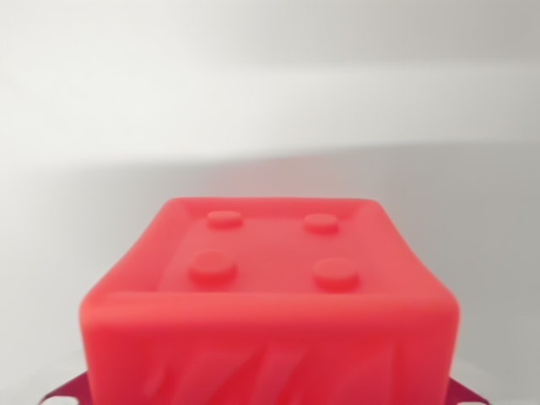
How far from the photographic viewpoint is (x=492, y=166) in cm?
13.9

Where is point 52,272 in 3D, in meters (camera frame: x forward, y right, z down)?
(0.149, -0.078, 0.024)

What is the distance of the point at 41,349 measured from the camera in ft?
0.52

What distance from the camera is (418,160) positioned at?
0.454ft

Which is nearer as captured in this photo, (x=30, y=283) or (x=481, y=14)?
(x=481, y=14)

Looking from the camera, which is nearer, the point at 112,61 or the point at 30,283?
the point at 112,61

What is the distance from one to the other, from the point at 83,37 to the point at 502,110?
130 mm

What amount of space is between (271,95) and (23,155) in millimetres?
82

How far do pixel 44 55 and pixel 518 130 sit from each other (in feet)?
0.48

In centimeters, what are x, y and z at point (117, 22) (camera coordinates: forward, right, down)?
(12.7, -4.7, -5.4)

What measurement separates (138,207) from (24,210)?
38 millimetres

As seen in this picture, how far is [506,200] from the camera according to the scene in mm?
142

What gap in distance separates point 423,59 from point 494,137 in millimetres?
34

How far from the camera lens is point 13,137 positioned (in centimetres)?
13.6

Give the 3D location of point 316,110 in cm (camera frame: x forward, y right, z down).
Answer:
(13.4, 1.3, -2.9)

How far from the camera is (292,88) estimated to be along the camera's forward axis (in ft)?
0.43

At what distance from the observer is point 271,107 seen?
0.13 m

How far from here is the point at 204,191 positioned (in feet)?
0.46

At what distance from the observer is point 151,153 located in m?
0.14

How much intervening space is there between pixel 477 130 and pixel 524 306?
0.07 meters
